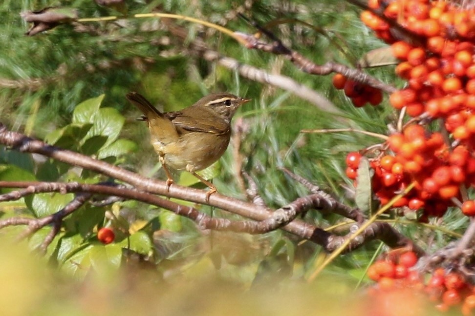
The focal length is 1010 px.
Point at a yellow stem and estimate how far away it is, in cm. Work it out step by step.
Position in the image: (175, 17)
Opposite edges: (76, 20), (245, 42)
Size in pixels = √((245 - 76)² + (42 - 20)²) = 170 px
Actual size ≈ 15.8 cm
Depth = focal length × actual size / size in pixels = 1010 × 15.8 / 170 = 93.9 cm
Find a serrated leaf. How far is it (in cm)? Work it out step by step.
Position in the image: (363, 186)
Opposite edges: (363, 212), (364, 157)
Size in pixels = √((364 - 363)² + (212 - 157)²) = 55 px
Actual size ≈ 4.9 cm
Depth = focal length × actual size / size in pixels = 1010 × 4.9 / 55 = 90.0 cm
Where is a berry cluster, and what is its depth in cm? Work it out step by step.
Position in the image: (357, 91)
Opposite edges: (333, 79), (380, 102)
Size in pixels = √((380 - 333)² + (102 - 79)²) = 52 px
Actual size ≈ 4.9 cm
Depth = focal length × actual size / size in pixels = 1010 × 4.9 / 52 = 95.2 cm
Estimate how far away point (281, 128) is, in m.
1.430
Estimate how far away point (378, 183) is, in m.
0.927
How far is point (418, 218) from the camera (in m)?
0.954
